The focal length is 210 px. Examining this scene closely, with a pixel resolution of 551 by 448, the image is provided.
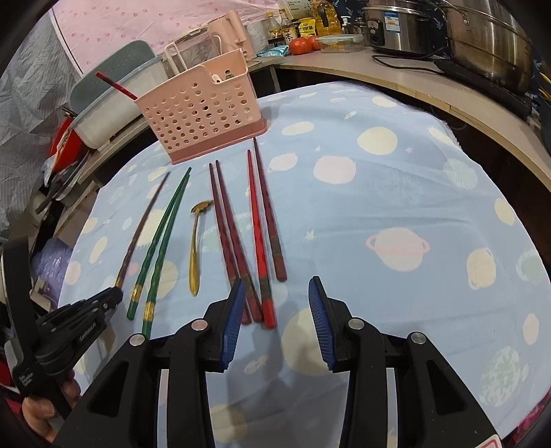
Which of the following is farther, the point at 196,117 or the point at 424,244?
the point at 196,117

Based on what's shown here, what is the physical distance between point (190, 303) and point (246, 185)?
0.466ft

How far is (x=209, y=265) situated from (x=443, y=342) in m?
0.20

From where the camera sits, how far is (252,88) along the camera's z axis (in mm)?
268

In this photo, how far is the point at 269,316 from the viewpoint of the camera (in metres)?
0.14

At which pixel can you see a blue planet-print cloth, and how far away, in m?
(378, 206), 0.177 m

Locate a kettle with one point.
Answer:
[230,30]

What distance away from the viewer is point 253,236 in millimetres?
194

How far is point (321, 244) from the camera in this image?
171 mm

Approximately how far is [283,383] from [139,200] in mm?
344

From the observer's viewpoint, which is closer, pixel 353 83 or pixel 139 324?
pixel 139 324

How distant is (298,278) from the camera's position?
15.9 cm

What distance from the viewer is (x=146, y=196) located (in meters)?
0.31

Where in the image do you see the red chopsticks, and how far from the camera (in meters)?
(257, 241), 0.185 meters

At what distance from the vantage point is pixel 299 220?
0.629 feet

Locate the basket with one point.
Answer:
[202, 109]

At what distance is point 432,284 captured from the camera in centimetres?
12.4

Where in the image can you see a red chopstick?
(114,85)

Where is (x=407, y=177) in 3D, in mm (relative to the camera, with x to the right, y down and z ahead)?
(135, -56, 187)

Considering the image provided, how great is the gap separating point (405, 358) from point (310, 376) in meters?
0.07

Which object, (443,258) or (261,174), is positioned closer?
(443,258)

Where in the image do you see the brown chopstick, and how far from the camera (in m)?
[134, 240], 0.245 m

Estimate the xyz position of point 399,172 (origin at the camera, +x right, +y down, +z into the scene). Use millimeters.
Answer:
(129, -62, 193)
